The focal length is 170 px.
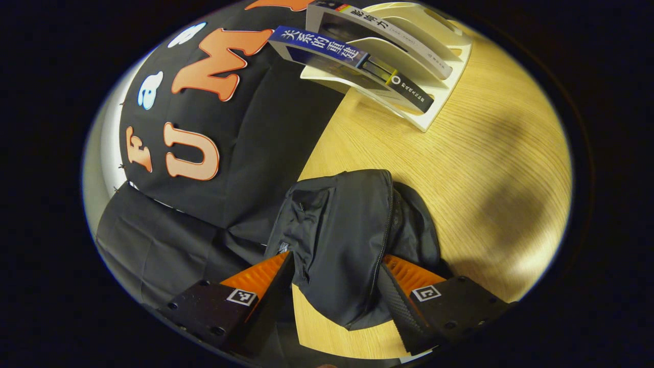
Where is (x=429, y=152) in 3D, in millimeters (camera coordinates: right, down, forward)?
(133, -51, 176)

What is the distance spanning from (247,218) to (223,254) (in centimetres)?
30.7

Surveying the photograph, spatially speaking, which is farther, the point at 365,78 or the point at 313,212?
the point at 313,212

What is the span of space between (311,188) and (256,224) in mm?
721

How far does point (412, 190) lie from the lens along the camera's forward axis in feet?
0.60

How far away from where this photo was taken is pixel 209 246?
2.403 feet

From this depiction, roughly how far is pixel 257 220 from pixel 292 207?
626mm

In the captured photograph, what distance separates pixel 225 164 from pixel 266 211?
0.39 m

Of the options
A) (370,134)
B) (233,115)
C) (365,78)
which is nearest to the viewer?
(365,78)

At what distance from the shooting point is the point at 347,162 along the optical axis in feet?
1.22

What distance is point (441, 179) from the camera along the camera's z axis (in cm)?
15.4

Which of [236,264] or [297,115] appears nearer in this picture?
[297,115]

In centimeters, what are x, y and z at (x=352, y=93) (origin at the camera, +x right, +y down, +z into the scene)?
(9.0, -36.2, 46.4)

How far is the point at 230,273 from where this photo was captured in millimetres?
691

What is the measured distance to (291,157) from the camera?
67.5 cm

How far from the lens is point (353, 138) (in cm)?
38.0

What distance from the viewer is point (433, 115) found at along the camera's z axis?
0.17 metres

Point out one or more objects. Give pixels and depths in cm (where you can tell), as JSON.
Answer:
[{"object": "white bookshelf", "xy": [426, 120], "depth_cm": 18.1}, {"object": "zipped black schoolbag", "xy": [342, 240]}]
